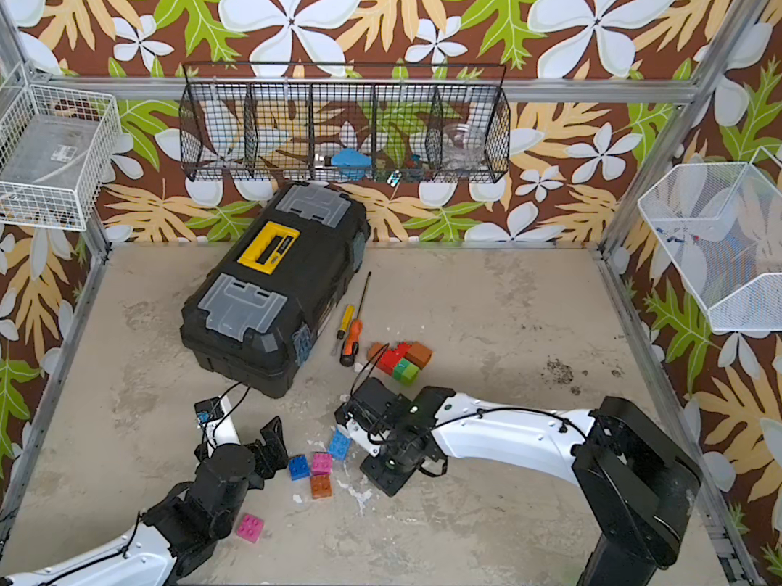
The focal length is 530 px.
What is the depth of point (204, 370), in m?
1.010
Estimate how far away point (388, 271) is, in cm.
118.2
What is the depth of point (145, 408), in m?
0.973
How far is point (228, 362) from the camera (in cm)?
90.6
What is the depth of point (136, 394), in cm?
99.0
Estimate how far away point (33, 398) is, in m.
1.016
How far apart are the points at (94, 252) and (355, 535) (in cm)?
86.6
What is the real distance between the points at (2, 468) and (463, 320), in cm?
88.8
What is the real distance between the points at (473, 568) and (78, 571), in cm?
56.8
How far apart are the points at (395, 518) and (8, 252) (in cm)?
79.4
